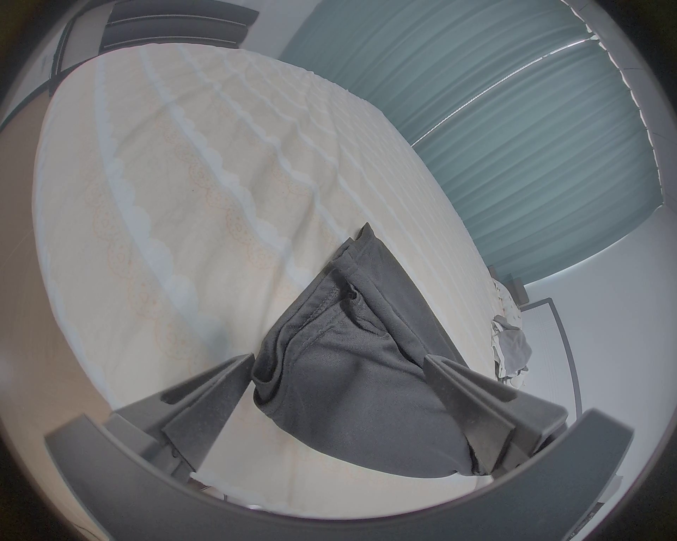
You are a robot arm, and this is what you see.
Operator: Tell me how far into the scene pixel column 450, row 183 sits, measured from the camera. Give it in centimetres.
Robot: 128.0 centimetres
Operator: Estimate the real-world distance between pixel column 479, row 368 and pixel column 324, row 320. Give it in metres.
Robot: 0.468 metres
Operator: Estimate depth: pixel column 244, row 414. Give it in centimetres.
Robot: 8.0 centimetres
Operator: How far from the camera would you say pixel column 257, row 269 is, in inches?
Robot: 4.6 inches
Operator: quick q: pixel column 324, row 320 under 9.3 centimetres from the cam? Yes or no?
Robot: no
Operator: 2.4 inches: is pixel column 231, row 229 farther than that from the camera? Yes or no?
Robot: yes
